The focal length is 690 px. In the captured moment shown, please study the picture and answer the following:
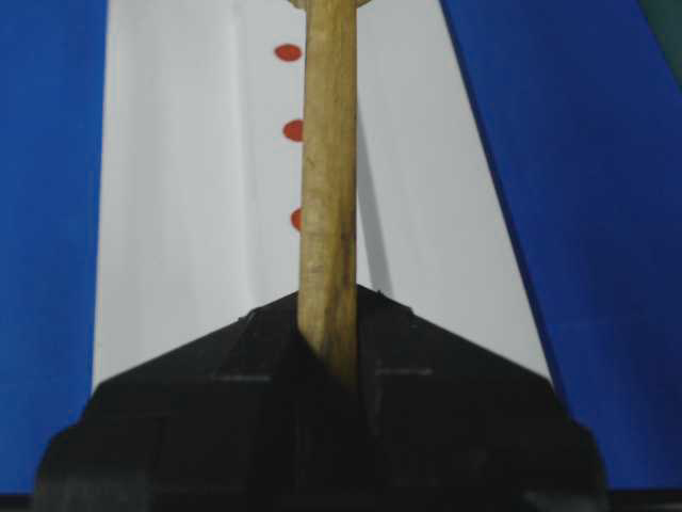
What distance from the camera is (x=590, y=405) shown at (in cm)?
34.6

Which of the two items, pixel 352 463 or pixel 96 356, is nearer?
pixel 352 463

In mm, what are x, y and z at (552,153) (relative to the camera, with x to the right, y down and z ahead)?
(134, -70, 431)

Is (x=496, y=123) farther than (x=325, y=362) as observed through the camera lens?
Yes

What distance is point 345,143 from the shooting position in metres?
0.132

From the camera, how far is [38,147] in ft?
1.341

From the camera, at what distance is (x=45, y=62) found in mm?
444

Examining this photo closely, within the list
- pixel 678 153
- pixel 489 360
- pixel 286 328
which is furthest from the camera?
pixel 678 153

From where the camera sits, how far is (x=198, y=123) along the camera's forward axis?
426 millimetres

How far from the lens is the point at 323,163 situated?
0.426 ft

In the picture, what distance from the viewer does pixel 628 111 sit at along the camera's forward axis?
1.478ft

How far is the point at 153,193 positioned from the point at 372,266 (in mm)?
133

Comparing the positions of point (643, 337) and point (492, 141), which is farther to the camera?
point (492, 141)

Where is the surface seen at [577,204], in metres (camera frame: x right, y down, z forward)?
(0.143, -0.037, 0.412)

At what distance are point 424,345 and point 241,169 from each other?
1.058 ft

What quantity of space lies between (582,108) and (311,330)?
38.2cm

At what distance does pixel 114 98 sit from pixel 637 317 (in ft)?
1.095

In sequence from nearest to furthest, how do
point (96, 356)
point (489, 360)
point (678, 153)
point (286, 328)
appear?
point (489, 360), point (286, 328), point (96, 356), point (678, 153)

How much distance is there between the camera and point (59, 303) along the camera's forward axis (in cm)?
36.1

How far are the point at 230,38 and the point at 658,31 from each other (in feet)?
0.992

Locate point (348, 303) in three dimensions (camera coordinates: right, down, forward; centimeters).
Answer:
(0.2, 0.7, 12.7)

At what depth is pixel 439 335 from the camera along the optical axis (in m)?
0.109

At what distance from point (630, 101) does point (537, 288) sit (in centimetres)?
16.3
